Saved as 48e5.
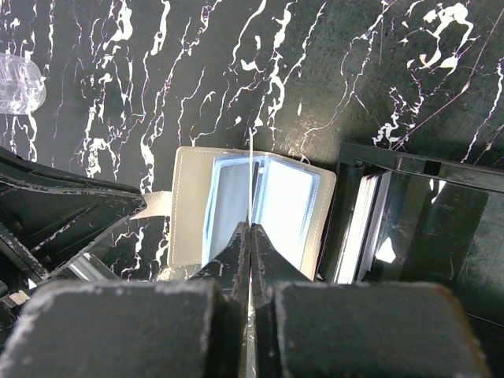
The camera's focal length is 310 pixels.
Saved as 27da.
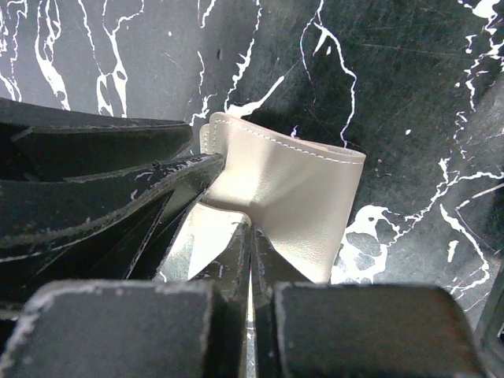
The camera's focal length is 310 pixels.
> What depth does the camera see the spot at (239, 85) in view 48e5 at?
around 0.277m
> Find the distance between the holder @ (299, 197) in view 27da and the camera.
around 0.140m
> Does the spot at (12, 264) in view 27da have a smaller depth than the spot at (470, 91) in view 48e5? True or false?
true
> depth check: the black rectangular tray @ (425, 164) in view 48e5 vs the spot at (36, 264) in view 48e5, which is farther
the spot at (36, 264) in view 48e5
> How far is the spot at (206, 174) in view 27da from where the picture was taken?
around 0.135m
